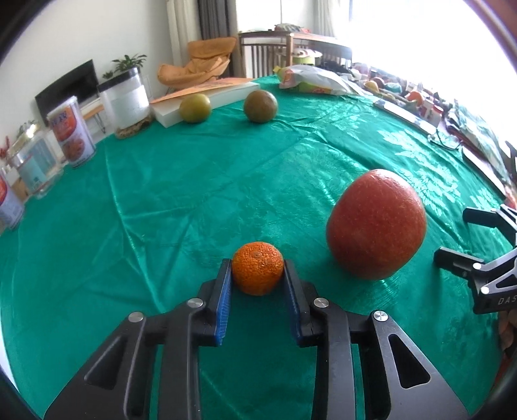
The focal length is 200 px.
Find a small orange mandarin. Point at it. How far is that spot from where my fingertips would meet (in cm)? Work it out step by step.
Where the fingertips would meet: at (255, 265), depth ≈ 13.1 cm
Small orange mandarin: at (258, 272), depth ≈ 10.3 cm
Forward = object depth − fingertip depth = 10.3 − 13.1 = -2.8 cm
Right of the fingertips ≈ 0.1 cm
Down from the fingertips ≈ -0.4 cm
Total distance = √(forward² + right² + down²) = √((-2.8)² + 0.1² + (-0.4)²) = 2.8 cm
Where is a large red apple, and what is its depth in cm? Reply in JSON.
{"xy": [376, 228], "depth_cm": 8.2}
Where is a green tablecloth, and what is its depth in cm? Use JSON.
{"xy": [194, 194], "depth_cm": 17.7}
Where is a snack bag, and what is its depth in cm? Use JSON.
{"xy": [317, 79], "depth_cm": 33.4}
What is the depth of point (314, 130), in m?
0.251
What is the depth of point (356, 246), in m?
0.089
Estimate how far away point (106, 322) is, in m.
0.099
